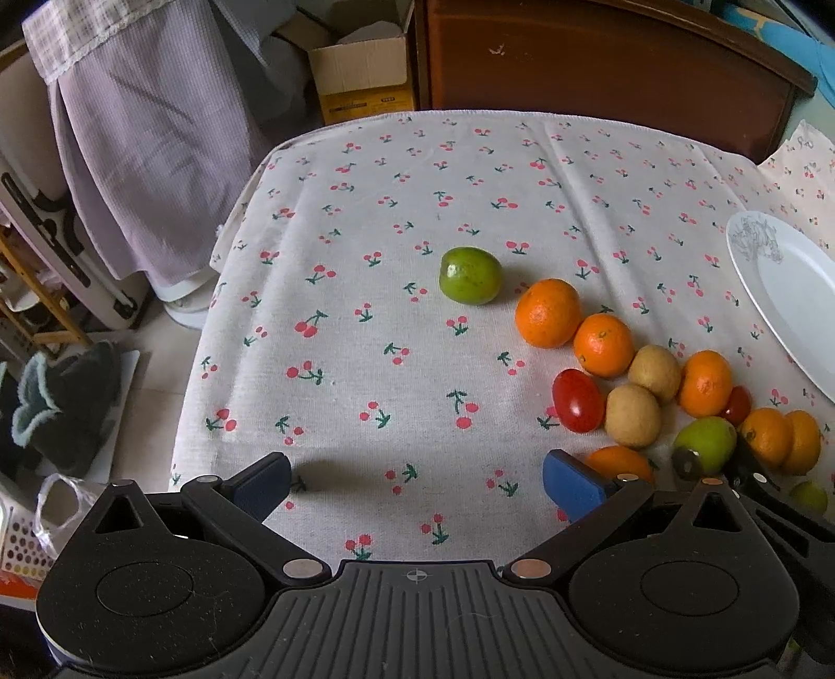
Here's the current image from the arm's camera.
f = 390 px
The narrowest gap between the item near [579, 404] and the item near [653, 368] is 18 mm.
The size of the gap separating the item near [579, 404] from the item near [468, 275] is 50 mm.
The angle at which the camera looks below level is 55 degrees.
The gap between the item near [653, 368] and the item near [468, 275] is 71 mm.
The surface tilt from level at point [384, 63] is 83 degrees.
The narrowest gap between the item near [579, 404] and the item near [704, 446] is 35 mm.
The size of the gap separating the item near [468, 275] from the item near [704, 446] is 106 mm.
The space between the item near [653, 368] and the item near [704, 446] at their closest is 15 mm.
